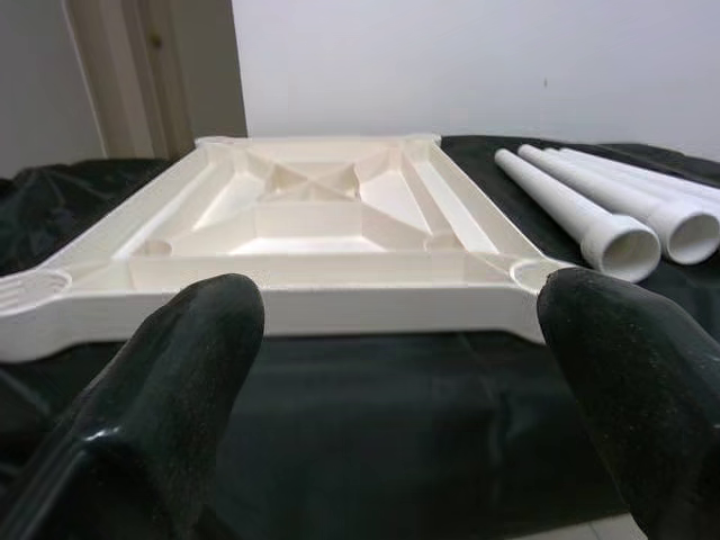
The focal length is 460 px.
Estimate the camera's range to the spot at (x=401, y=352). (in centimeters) 27.5 cm
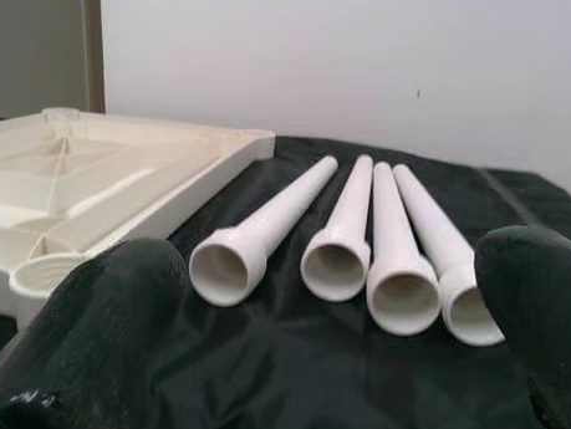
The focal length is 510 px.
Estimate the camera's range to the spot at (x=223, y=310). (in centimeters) 27.7 cm
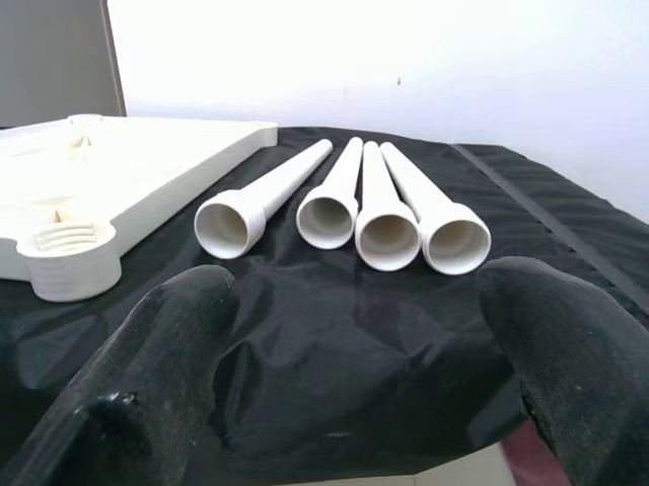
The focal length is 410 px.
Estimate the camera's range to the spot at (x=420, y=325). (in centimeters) 21.7 cm
